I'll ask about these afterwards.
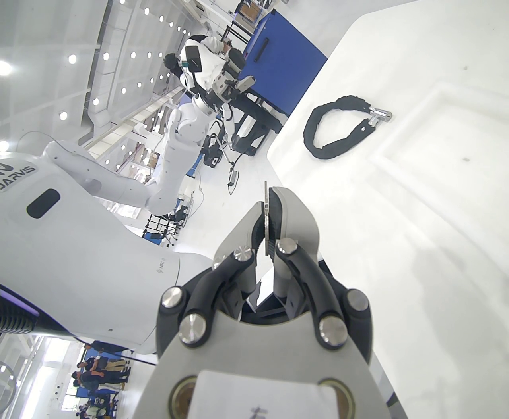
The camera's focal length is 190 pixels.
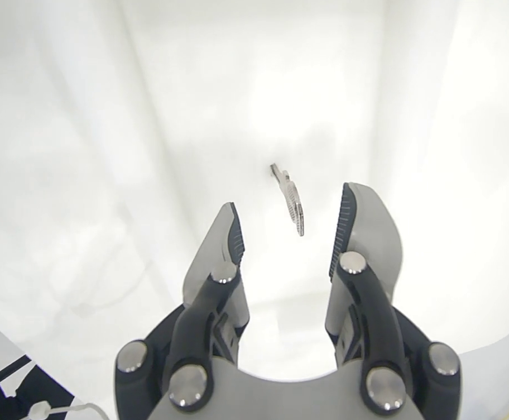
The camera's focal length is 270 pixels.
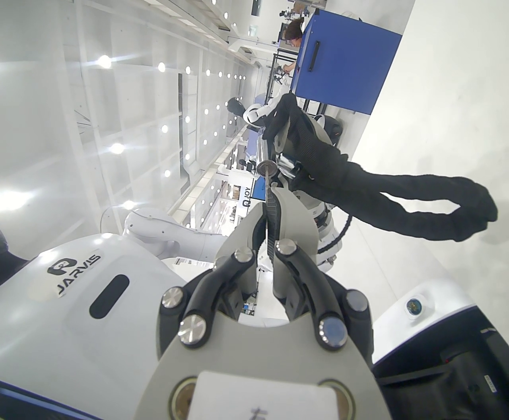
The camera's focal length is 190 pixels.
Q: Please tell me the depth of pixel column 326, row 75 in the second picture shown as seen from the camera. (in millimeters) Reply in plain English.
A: 144 millimetres or so.
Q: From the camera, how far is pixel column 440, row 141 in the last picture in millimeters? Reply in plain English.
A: The depth is 334 millimetres.
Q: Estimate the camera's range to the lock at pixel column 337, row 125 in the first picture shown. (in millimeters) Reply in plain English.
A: The lock at pixel column 337, row 125 in the first picture shown sits about 503 millimetres away.
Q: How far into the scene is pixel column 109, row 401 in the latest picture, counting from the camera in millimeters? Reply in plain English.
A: Its depth is about 193 millimetres.
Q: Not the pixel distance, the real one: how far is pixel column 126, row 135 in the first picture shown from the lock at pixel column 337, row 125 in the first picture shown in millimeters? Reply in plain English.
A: The distance is about 6003 millimetres.
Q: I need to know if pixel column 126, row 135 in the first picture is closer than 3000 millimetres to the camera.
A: no
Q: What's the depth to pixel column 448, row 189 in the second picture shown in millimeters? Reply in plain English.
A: Its depth is about 194 millimetres.
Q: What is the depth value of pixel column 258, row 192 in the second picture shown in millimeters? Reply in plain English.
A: It's roughly 180 millimetres from the lens.
